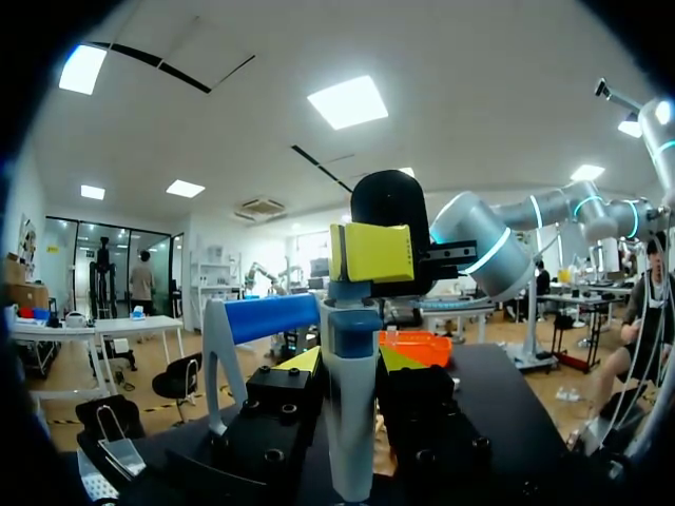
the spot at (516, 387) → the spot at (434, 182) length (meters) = 3.74
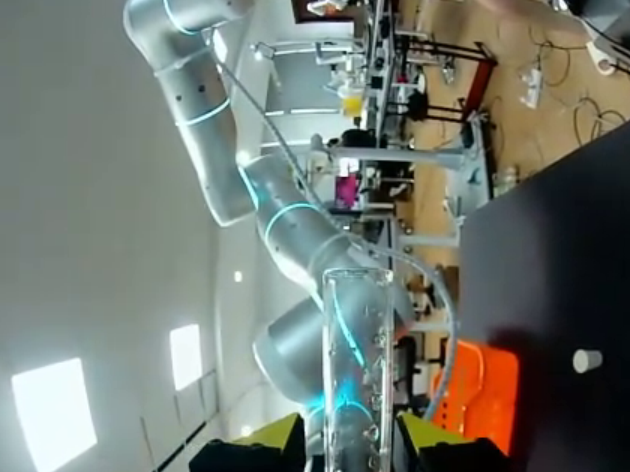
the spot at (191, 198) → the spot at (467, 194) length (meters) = 2.77
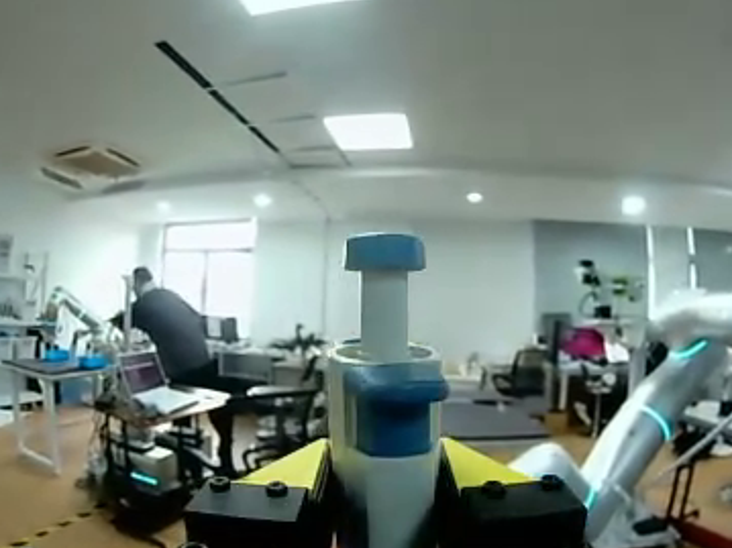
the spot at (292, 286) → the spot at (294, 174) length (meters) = 1.89
